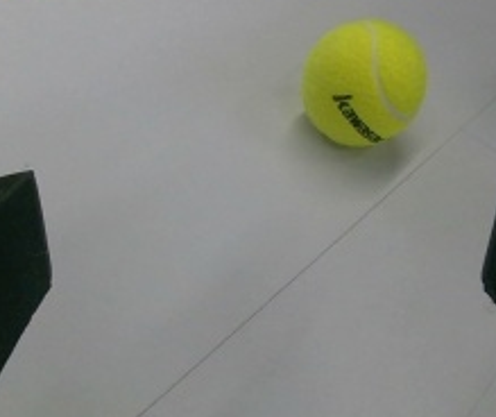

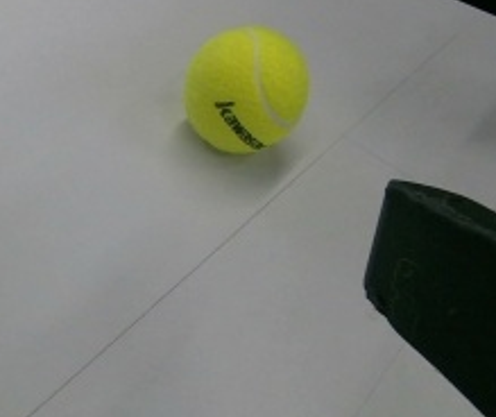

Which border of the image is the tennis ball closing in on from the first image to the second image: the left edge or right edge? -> left edge
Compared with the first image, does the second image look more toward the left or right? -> right
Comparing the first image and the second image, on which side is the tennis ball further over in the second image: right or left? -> left
